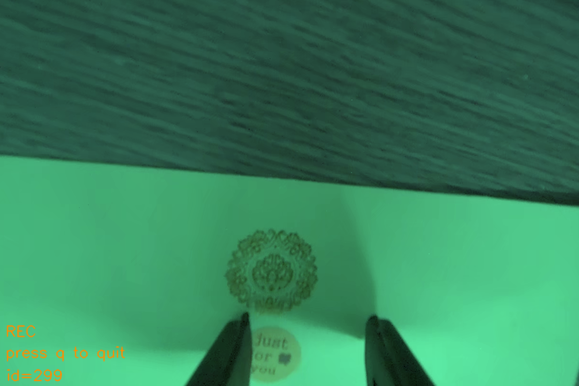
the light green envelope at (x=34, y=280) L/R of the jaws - left
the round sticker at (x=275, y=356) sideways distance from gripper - left by 0.3 inches
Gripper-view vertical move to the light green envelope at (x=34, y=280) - up
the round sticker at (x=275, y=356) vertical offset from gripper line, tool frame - down by 0.3 inches
